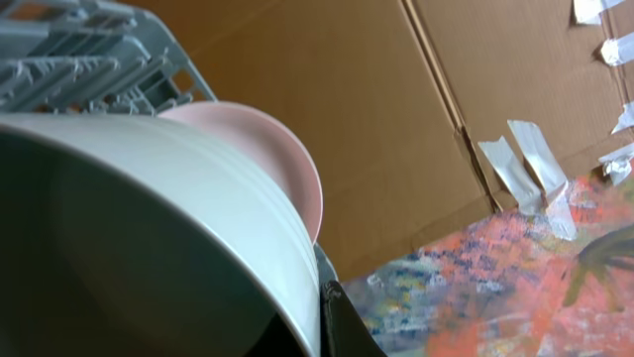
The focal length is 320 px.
Compute the depth of the point at [333, 217] in camera coordinates.
28.4 in

Estimate the distance from the camera to the point at [209, 84].
24.6 in

From the camera's point of view, is the point at [561, 261] or the point at [190, 55] farther away?
the point at [561, 261]

Report the depth value at the point at [497, 188].
27.2 in

Which would the camera see as farther away: the point at [543, 178] or the point at [378, 309]?
the point at [378, 309]

